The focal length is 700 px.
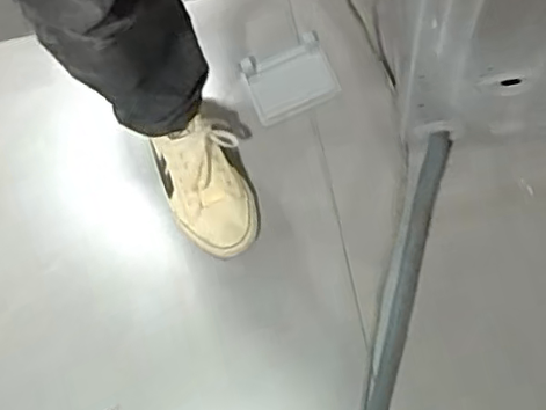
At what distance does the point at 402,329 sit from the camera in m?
0.869

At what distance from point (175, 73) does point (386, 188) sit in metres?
0.319

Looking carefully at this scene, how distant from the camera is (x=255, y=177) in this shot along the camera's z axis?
0.951 meters

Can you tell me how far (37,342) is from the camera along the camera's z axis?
3.128 ft

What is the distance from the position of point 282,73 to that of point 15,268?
17.53 inches

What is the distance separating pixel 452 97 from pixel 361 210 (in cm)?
23.5

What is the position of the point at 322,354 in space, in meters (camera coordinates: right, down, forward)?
(0.065, 0.187, 0.899)

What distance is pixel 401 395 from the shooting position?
87.2 cm

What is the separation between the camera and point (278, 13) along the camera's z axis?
3.234ft

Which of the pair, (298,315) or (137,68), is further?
(298,315)

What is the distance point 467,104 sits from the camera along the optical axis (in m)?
0.741

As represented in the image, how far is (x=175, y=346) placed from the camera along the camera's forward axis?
36.80 inches

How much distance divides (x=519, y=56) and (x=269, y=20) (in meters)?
0.470

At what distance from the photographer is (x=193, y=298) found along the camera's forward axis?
94.5 cm

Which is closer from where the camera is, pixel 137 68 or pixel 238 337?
pixel 137 68

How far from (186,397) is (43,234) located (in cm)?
29.3

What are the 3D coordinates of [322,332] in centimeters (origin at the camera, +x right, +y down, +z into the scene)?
(6.5, 16.1, 90.4)

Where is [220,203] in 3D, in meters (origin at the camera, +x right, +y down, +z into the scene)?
(-0.065, -0.004, 0.900)

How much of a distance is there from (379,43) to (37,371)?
2.037 ft

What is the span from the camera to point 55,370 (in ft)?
3.091
